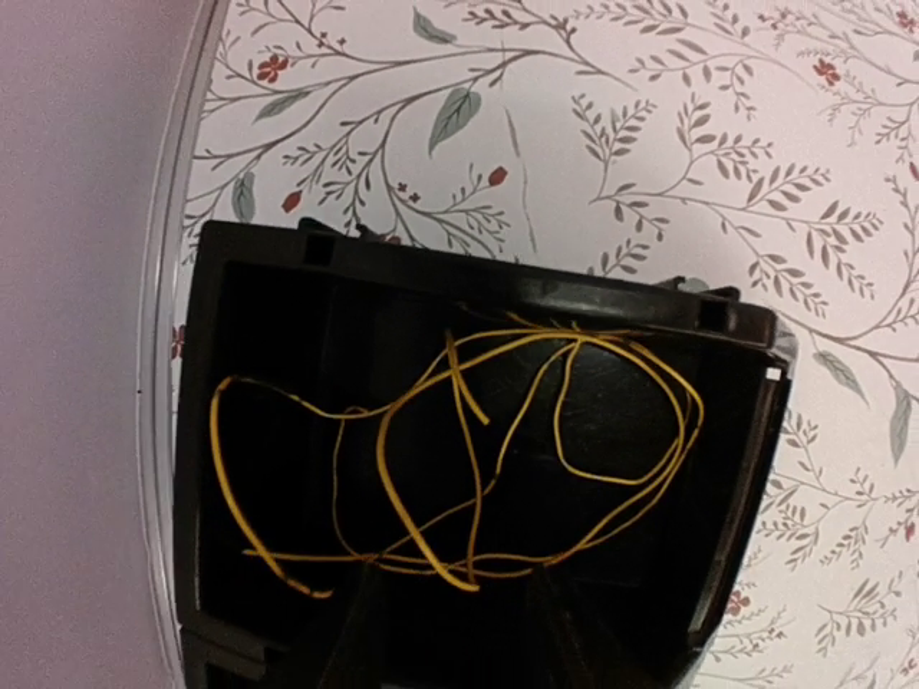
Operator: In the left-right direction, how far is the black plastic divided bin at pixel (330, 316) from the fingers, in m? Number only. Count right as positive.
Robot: -0.048
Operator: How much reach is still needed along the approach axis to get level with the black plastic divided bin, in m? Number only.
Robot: 0.106
